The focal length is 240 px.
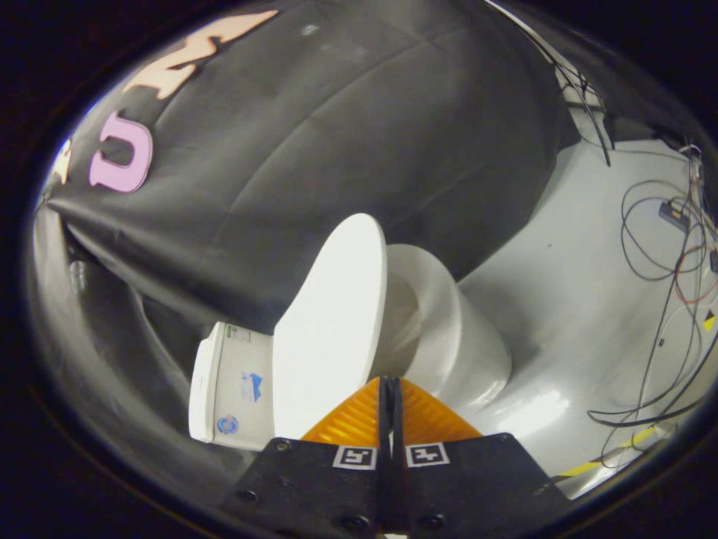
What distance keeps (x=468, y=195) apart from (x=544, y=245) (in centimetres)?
25.7

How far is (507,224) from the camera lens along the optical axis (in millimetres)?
574

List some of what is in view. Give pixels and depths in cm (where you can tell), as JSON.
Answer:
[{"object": "bowl", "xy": [451, 337]}, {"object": "pale grey floor", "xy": [574, 299], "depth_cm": 35.7}, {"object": "toilet lid", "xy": [330, 330]}, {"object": "tank", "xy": [226, 389], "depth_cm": 37.2}]

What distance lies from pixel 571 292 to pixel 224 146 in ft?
2.837

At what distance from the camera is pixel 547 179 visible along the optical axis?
0.482m

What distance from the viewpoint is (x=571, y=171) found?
0.471 metres

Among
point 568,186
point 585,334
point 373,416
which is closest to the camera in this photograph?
point 373,416

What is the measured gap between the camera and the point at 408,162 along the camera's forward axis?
468mm

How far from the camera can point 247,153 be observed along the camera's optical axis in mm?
434

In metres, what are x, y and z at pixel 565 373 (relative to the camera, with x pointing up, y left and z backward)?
(-0.235, -0.391, -0.291)

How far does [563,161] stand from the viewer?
0.511 meters

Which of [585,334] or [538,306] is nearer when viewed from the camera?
[585,334]

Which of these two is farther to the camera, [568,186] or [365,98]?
[568,186]

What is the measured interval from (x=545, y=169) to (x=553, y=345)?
52.4 cm

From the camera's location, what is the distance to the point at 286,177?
0.488 metres

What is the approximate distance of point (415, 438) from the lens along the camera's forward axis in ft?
0.209

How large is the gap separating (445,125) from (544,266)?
1.481 feet

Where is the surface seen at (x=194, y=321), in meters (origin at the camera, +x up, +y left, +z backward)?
(-0.195, 0.577, -0.667)
